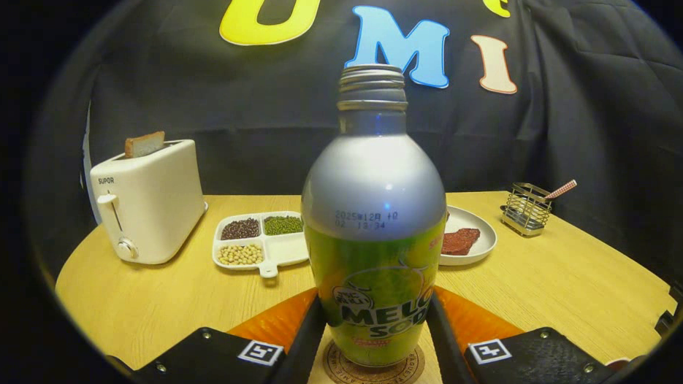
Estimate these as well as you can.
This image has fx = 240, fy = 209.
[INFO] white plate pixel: (486, 242)
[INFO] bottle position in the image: (374, 217)
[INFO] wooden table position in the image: (559, 282)
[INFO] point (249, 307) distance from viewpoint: 21 cm
